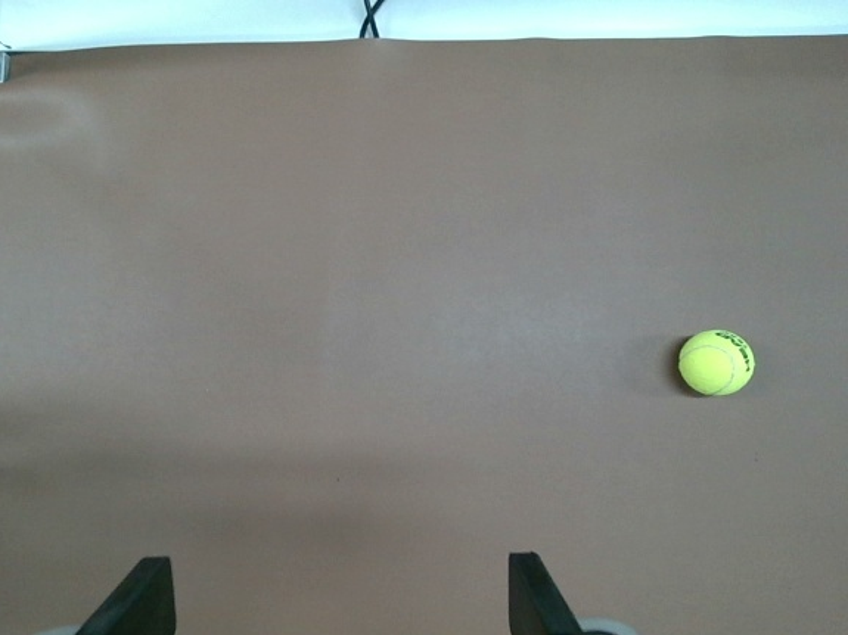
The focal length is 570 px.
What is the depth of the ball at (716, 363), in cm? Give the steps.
True size ≈ 6.4 cm
Endpoints: (716, 330), (716, 395)
Size in the image = 395 − 330 = 65 px
Distance from the camera = focal length × true size / size in the image = 570 × 6.4 / 65 = 56.1 cm
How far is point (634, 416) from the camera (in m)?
0.609
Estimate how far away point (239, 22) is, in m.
0.664
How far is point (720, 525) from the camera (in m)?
0.596
